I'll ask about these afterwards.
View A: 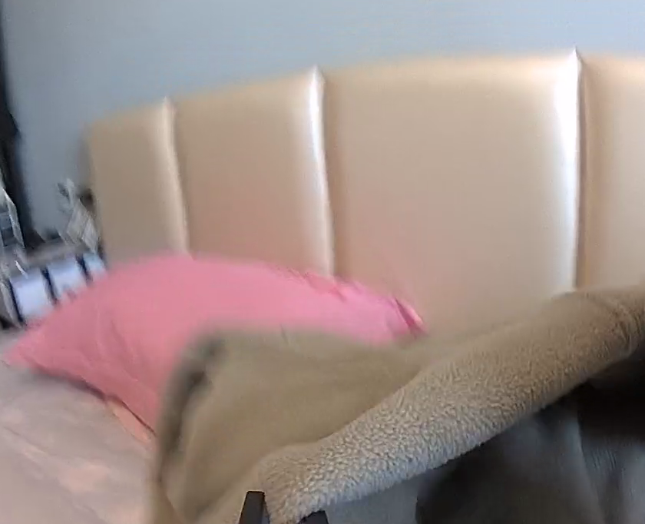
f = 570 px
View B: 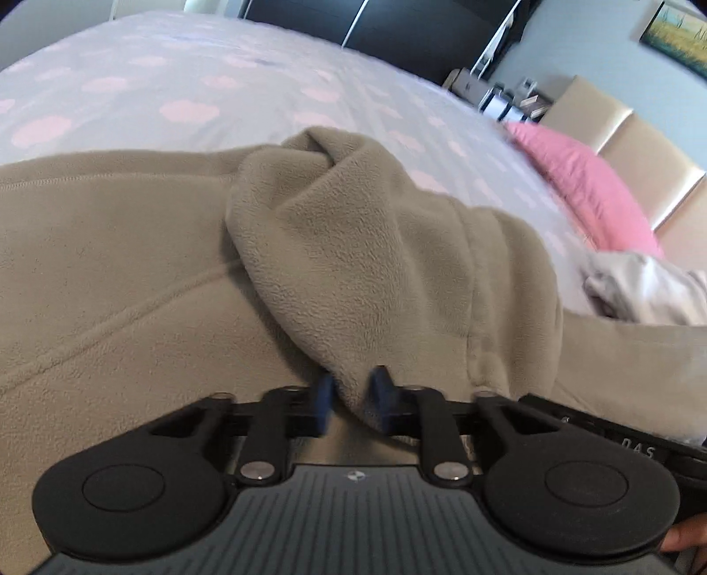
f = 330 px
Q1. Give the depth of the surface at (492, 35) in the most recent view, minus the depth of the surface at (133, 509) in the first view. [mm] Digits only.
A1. 968

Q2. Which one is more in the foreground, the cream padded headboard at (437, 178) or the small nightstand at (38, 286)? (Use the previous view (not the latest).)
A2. cream padded headboard

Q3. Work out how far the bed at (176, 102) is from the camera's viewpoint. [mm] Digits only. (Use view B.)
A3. 313

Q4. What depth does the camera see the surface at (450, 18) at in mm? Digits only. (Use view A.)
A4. 916

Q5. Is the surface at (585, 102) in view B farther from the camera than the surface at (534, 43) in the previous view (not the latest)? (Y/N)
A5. Y.

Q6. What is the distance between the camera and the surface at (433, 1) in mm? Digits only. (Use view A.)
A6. 927

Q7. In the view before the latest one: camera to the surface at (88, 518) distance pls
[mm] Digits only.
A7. 660

